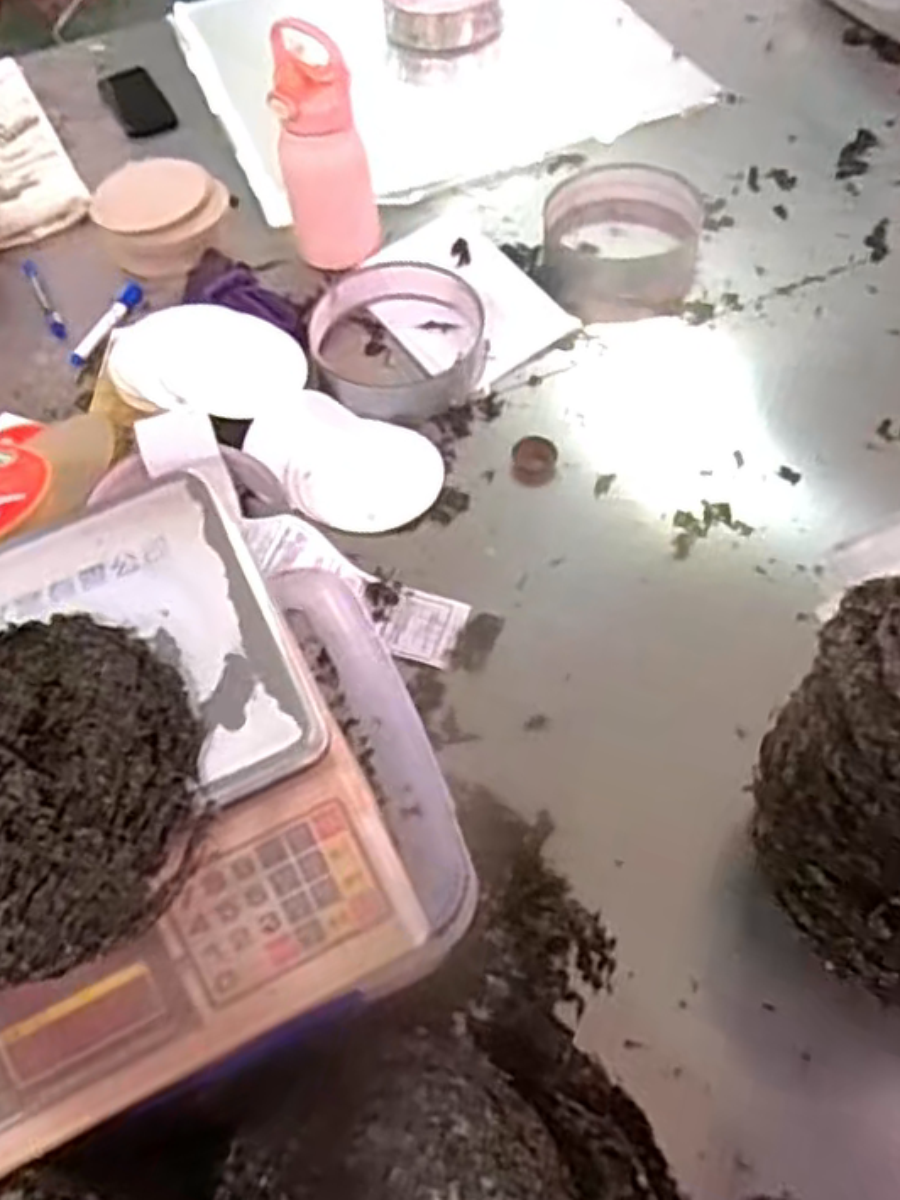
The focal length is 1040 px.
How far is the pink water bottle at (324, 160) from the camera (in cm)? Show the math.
Opposite edges: (291, 17), (346, 271)
True size ≈ 28.4 cm
Size in pixels = √((346 − 291)² + (271 − 17)²) = 260 px
Distance = focal length × true size ÷ size in pixels = 1040 × 28.4 ÷ 260 = 113.6 cm
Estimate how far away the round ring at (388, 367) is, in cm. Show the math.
Opposite edges: (308, 343), (485, 343)
True size ≈ 18.8 cm
Size in pixels = 485 − 308 = 177 px
Distance = focal length × true size ÷ size in pixels = 1040 × 18.8 ÷ 177 = 110.5 cm
